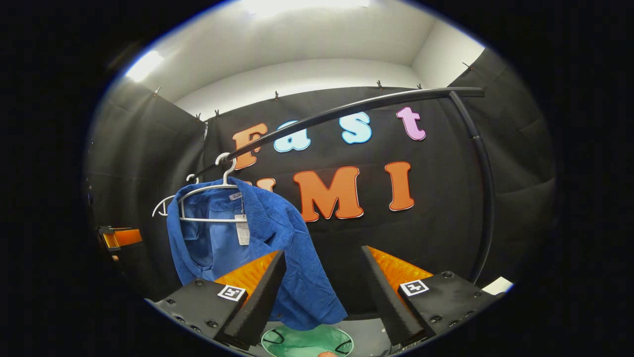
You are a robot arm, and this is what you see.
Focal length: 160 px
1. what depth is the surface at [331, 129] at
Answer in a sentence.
The surface at [331, 129] appears at a camera distance of 94.9 centimetres.
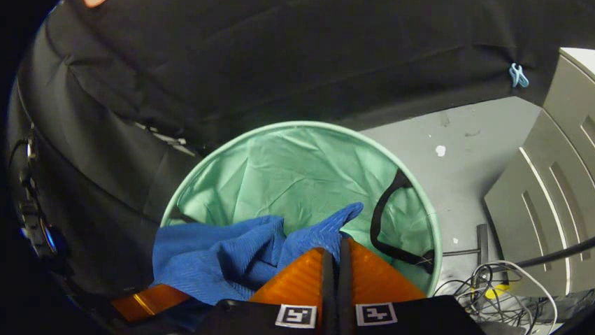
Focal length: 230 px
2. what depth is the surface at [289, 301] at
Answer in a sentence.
The surface at [289, 301] appears at a camera distance of 9.0 centimetres.
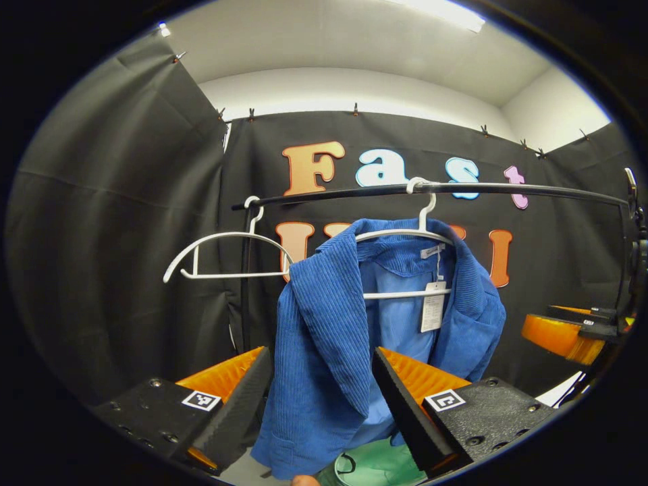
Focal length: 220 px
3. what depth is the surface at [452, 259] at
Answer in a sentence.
The surface at [452, 259] appears at a camera distance of 29.7 centimetres.
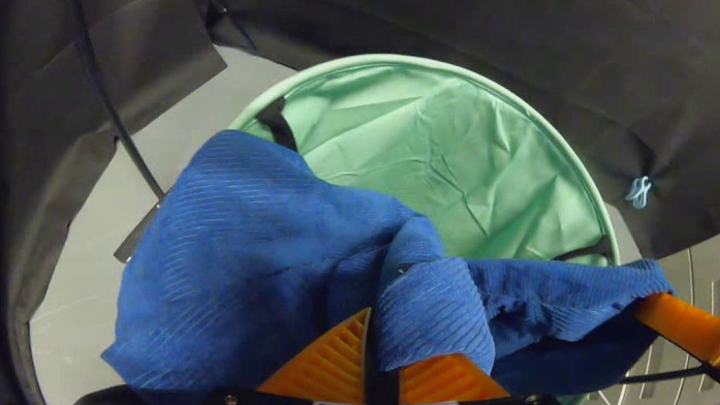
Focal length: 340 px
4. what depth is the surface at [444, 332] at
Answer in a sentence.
The surface at [444, 332] appears at a camera distance of 11.2 centimetres.
